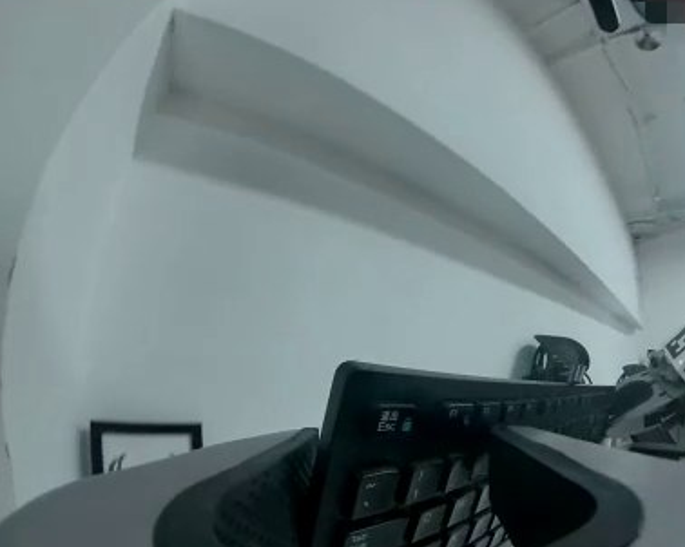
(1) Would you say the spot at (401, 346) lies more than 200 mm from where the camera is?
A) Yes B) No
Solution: A
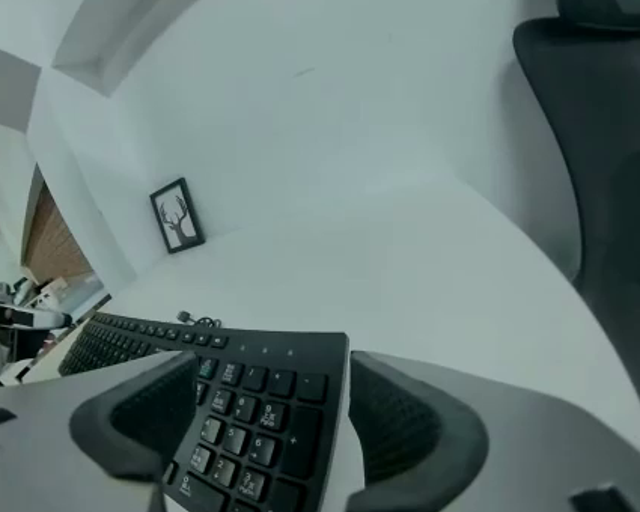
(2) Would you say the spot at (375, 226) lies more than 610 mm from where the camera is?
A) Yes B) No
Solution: B
